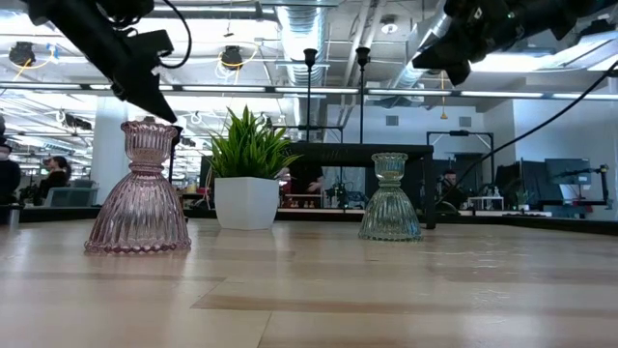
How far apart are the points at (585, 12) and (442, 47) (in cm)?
20.2
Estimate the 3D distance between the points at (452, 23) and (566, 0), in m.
0.163
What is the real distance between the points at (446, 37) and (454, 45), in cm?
1.7
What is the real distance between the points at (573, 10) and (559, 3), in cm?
4.3
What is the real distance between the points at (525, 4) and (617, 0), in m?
0.131
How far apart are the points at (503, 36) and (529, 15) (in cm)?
3.9
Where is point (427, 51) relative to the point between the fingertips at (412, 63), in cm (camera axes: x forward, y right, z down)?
-1.2, 1.7, -1.3
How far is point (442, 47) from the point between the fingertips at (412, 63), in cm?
4.5
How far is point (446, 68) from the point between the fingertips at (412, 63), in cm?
5.3
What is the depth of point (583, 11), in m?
0.443
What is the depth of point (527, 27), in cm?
43.9
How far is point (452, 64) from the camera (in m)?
0.474
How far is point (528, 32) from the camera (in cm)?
44.5
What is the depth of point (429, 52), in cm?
46.6
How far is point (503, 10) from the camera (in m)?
0.373
